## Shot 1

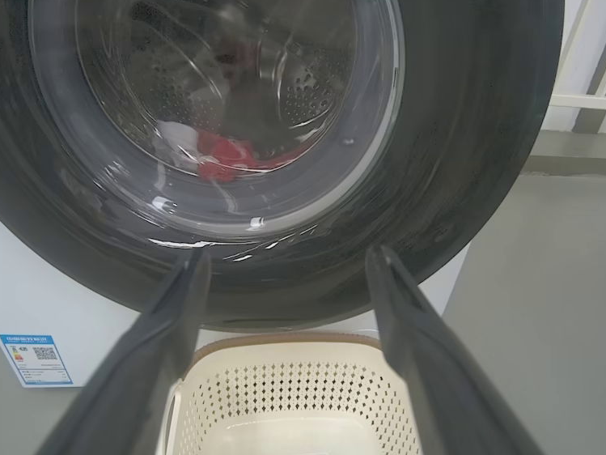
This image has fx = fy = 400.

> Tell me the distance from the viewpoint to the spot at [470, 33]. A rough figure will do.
The spot at [470, 33] sits about 11 in away.
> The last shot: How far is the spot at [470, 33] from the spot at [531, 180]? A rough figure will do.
Roughly 46 in in a straight line.
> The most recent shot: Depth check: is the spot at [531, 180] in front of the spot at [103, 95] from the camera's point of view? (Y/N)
N.
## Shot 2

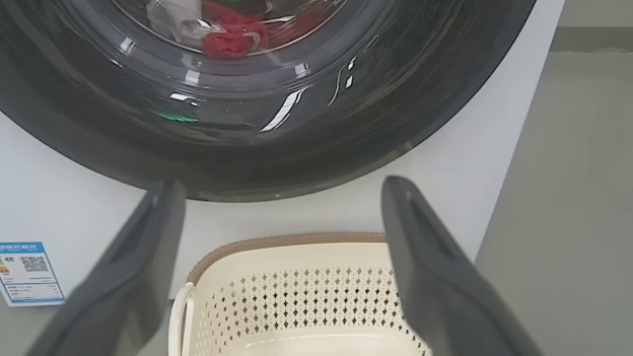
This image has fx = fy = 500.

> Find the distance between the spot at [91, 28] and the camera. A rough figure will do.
Estimated at 16 in.
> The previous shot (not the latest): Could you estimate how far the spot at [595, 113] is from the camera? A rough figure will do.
It's roughly 57 in from the lens.
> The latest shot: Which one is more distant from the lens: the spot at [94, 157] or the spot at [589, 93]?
That would be the spot at [589, 93].
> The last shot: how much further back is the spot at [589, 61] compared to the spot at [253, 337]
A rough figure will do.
Around 25 in deeper.
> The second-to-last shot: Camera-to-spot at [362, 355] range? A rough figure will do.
Roughly 21 in.
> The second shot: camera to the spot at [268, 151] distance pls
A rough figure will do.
Its depth is about 18 in.
